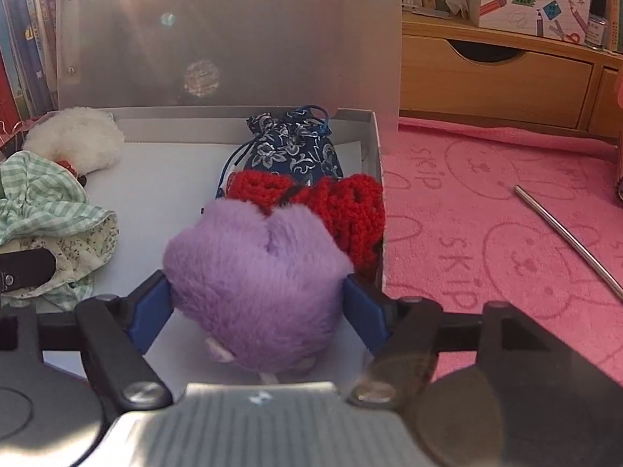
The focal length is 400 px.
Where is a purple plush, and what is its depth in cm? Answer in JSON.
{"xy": [258, 280], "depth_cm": 12.2}
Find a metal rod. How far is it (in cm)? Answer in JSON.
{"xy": [524, 196], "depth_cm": 23.7}
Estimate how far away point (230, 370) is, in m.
0.161
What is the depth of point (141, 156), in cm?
31.2
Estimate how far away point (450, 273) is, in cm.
19.9
